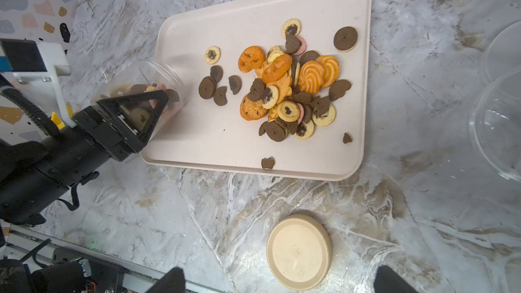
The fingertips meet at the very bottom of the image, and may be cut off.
What's the sideways correction so the jaws line up with the cream rectangular tray at column 197, row 141? In centimeters, please. -> 14.2 centimeters left.
Tool tip moves 10 centimeters along its heading. Still short of the cream rectangular tray at column 197, row 141 afterwards? True or false? -> True.
